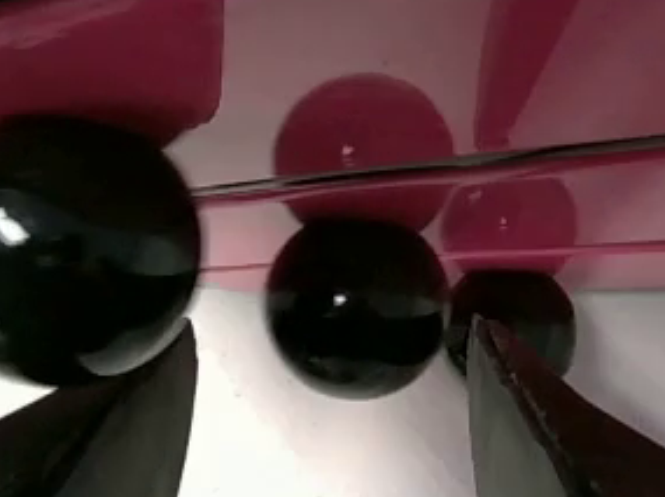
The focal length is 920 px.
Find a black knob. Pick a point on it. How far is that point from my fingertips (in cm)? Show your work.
Where the fingertips would meet: pixel (330, 342), depth ~ 14.9 cm
Black knob: pixel (59, 232), depth ~ 9.0 cm
Ahead = object depth - fingertip depth = 9.0 - 14.9 = -5.9 cm
Right of the fingertips ~ -2.4 cm
Down from the fingertips ~ -1.7 cm
Distance = sqrt(ahead**2 + right**2 + down**2) = sqrt((-5.9)**2 + (-2.4)**2 + (-1.7)**2) = 6.6 cm
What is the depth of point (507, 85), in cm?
8.3
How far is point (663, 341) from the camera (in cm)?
21.2
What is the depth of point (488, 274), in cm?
19.0
